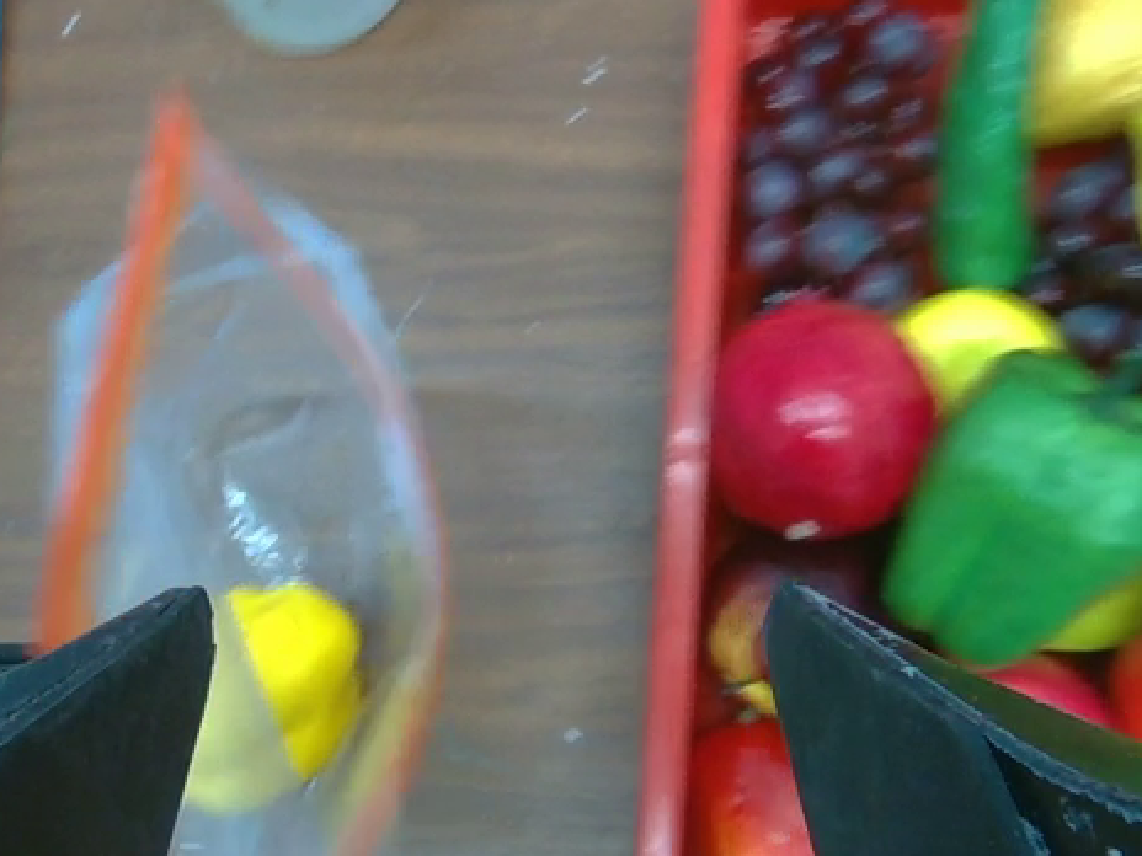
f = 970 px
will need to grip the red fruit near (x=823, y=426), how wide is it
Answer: 0.065 m
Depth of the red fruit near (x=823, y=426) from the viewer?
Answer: 0.286 m
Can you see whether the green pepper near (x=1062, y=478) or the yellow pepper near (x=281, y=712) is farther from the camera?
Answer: the yellow pepper
